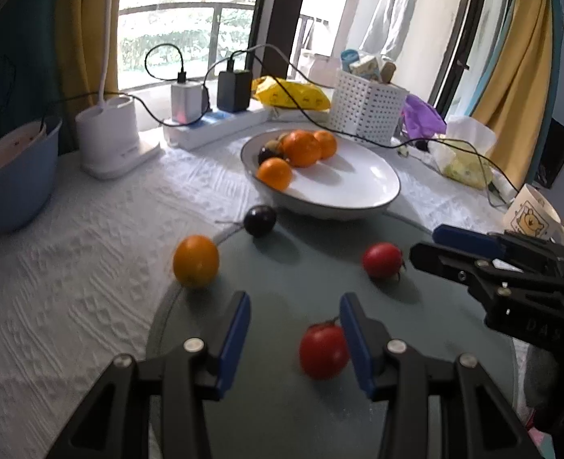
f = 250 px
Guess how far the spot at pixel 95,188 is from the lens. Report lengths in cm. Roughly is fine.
I'd estimate 22 centimetres.

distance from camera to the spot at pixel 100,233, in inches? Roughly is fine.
Roughly 7 inches from the viewpoint.

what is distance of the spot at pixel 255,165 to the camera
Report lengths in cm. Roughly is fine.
Looks like 26 centimetres.

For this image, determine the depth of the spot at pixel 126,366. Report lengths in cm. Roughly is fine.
I'd say 6 centimetres.

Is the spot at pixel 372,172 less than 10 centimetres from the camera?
no

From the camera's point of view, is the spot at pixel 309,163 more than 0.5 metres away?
no

